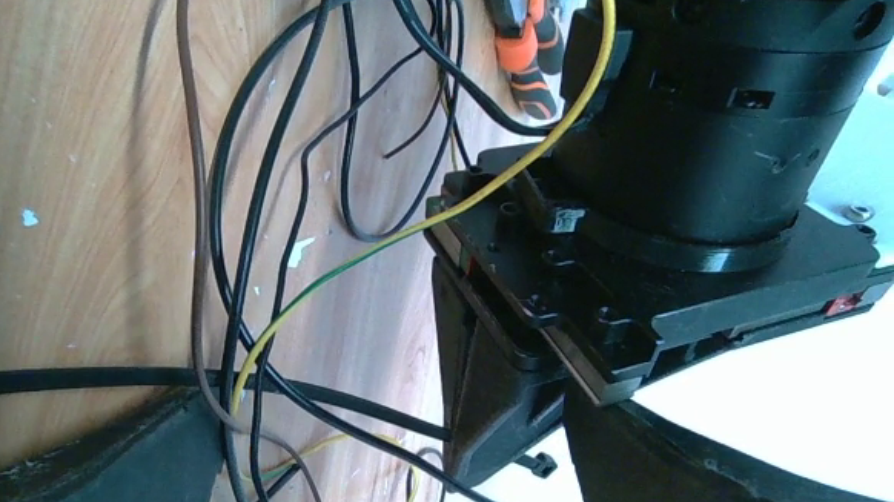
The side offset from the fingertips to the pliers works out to 3.3 in to the right.
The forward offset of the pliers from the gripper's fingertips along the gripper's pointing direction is 10.0 in.
